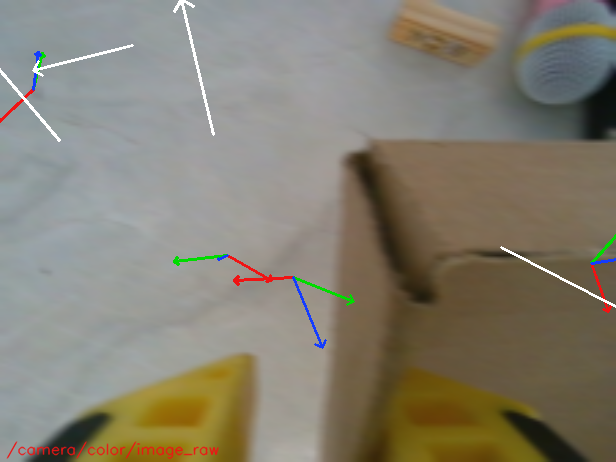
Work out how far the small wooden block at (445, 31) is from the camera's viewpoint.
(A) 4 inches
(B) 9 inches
(B)
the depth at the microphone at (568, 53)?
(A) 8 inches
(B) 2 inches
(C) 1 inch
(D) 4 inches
(A)
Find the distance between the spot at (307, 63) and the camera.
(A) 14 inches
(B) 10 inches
(B)
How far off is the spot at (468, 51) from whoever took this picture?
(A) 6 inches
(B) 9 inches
(B)
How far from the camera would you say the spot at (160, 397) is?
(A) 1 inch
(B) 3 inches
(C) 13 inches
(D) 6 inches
(B)
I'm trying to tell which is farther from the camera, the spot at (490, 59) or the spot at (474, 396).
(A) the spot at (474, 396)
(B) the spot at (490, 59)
(B)
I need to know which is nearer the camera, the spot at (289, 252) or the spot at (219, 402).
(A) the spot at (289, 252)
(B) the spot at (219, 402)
(B)
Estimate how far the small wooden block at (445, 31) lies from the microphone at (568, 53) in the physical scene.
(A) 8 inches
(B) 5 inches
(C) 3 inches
(C)
